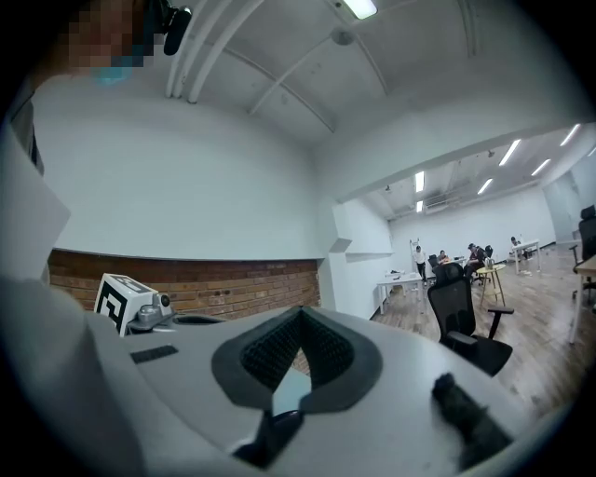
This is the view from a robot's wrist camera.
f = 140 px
| lens-to-spot at (413,294) distance (m) | 3.5 |
| lens-to-spot at (350,181) distance (m) | 1.6 |
| lens-to-spot at (297,116) distance (m) | 1.5 |
| lens-to-spot at (347,292) distance (m) | 1.7 |
| lens-to-spot at (234,132) distance (m) | 1.1 |
| lens-to-spot at (232,316) distance (m) | 0.9 |
| the spot at (234,132) to the spot at (250,147) straight line (m) | 0.2 |
